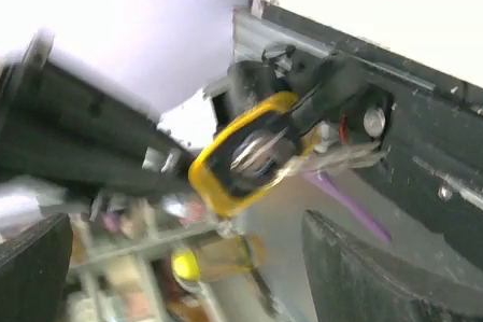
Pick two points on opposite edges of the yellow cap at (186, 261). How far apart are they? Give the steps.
Physical size ≈ 5.7 cm
Opposite edges: (186, 249), (186, 279)
Size in the image = 279 - 249 = 30 px
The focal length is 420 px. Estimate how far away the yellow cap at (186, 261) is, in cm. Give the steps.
Depth = focal length × physical size / size in the image = 420 × 5.7 / 30 = 79.8 cm
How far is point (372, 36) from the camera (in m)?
0.418
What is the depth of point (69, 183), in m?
0.241
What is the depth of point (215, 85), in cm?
45.6
